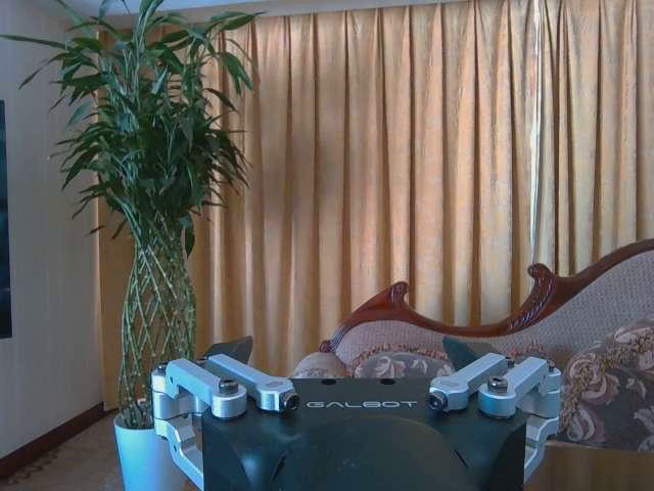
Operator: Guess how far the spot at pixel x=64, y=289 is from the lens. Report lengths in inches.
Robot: It's 87.0 in away.
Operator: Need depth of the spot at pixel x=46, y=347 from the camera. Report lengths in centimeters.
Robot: Estimated at 209.1 cm.
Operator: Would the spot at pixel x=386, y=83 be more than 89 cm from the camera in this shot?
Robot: yes
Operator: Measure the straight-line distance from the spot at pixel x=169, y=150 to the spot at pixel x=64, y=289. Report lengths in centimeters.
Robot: Around 119.7 cm.
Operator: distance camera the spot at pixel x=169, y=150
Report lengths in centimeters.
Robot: It's roughly 159.6 cm from the lens.
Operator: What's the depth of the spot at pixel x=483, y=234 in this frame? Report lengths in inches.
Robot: Maybe 84.7 in.
